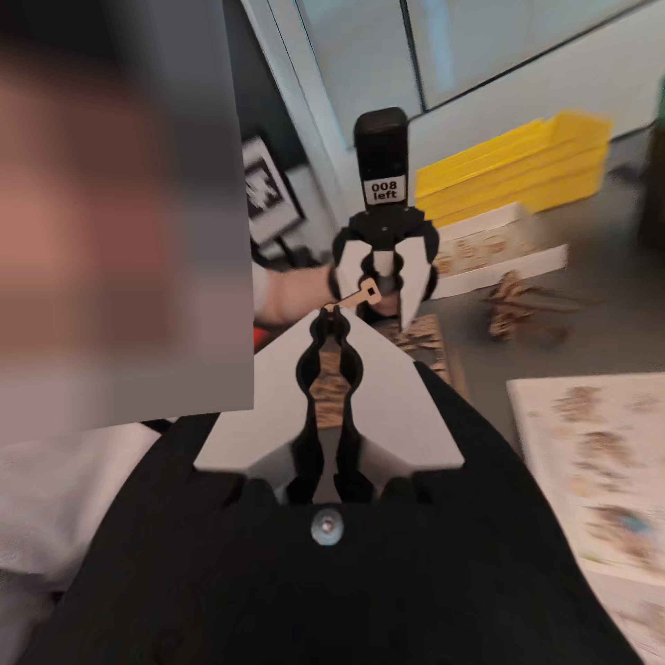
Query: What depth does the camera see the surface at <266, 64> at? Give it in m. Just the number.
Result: 1.169
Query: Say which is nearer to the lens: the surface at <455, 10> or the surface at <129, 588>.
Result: surface at <129, 588>
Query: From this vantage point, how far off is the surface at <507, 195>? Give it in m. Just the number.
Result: 0.480
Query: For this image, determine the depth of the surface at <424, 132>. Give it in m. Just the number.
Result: 2.385
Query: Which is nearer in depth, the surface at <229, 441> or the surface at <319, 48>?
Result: surface at <229, 441>
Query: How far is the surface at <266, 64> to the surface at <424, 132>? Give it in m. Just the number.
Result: 1.721
